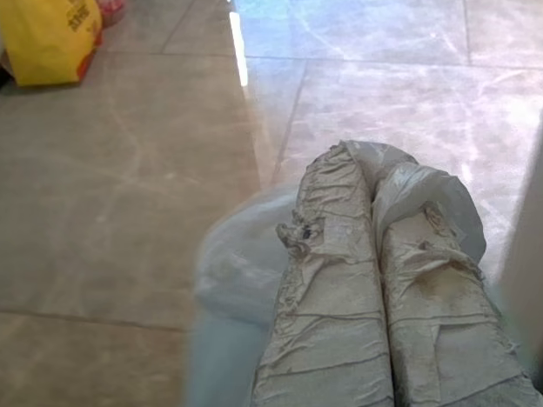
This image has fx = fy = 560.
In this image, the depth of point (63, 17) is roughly 139.9 cm.
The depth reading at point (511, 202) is 105.9 cm.
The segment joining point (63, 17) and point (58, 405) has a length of 94.1 cm.
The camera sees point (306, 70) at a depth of 144.3 cm.
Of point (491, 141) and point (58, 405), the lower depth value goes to point (58, 405).
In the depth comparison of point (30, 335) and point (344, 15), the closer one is point (30, 335).
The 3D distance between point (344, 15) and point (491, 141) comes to 66.5 cm.
